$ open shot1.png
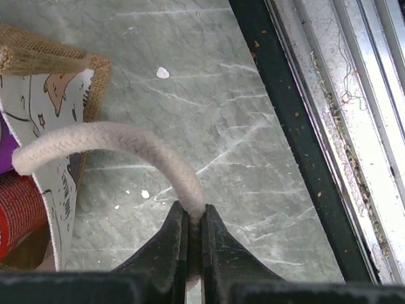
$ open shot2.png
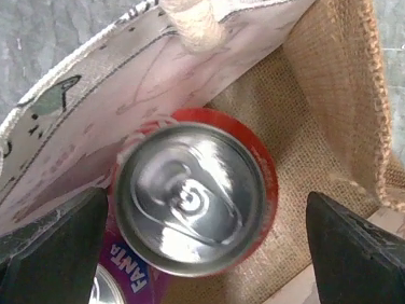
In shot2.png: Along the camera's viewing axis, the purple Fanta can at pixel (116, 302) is 0.153m out.
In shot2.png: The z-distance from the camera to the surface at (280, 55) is 0.250m.
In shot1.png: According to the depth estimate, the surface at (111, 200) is 0.307m from the camera.
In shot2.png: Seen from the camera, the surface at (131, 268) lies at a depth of 0.159m.
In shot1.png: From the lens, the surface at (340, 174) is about 0.302m away.
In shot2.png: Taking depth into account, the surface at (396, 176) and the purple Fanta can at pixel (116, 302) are 0.182m apart.
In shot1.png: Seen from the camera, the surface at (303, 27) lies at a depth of 0.279m.
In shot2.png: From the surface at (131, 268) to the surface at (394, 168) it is 0.173m.
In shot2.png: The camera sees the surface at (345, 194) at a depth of 0.254m.
